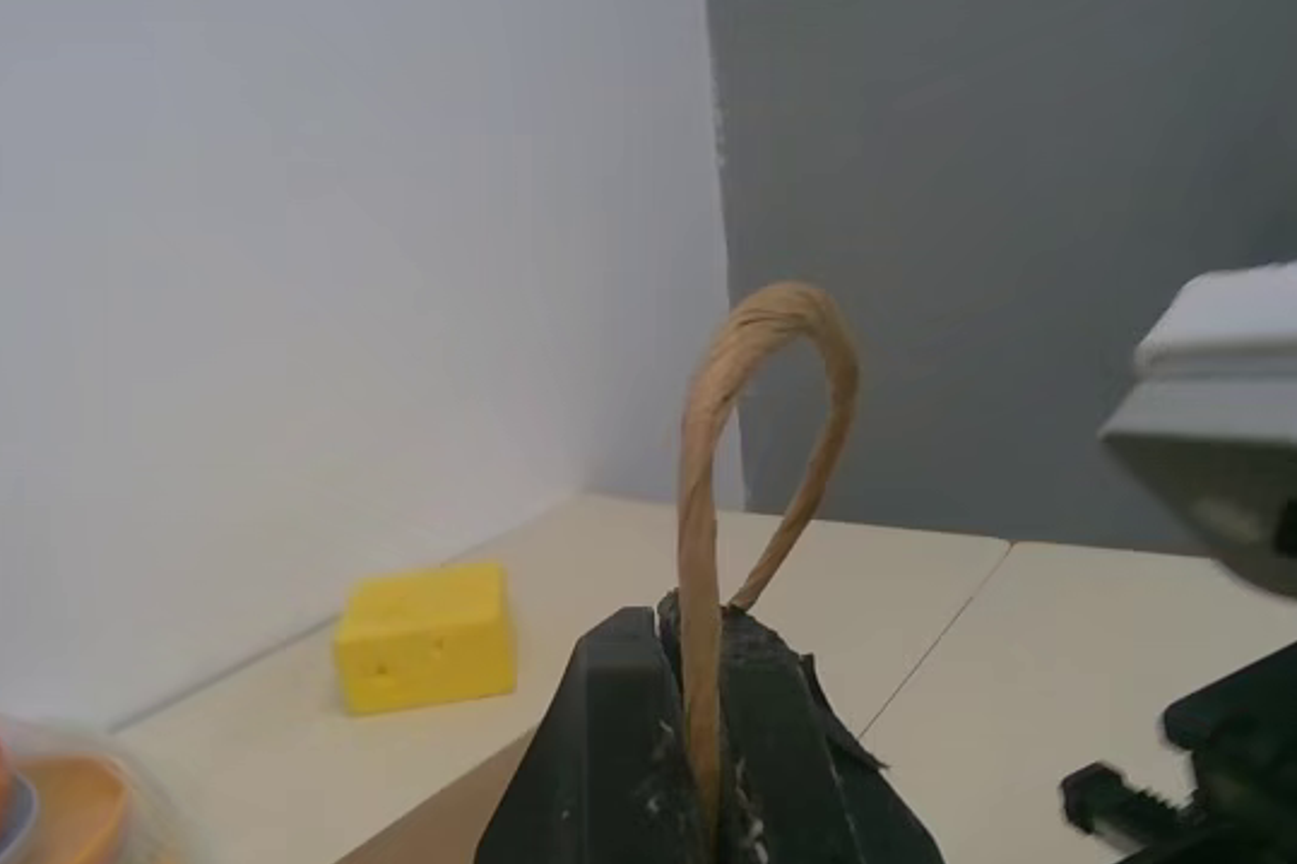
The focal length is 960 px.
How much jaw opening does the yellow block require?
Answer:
10 cm.
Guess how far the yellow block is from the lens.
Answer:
54 cm.
